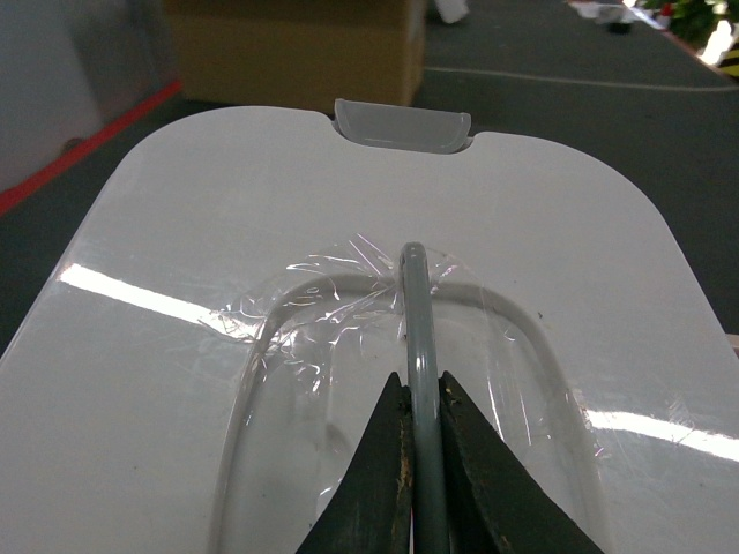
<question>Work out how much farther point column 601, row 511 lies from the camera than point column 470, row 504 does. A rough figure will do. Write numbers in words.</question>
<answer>two inches</answer>
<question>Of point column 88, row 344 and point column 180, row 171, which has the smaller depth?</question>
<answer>point column 88, row 344</answer>
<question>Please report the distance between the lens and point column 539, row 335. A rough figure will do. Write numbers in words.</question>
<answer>six inches</answer>
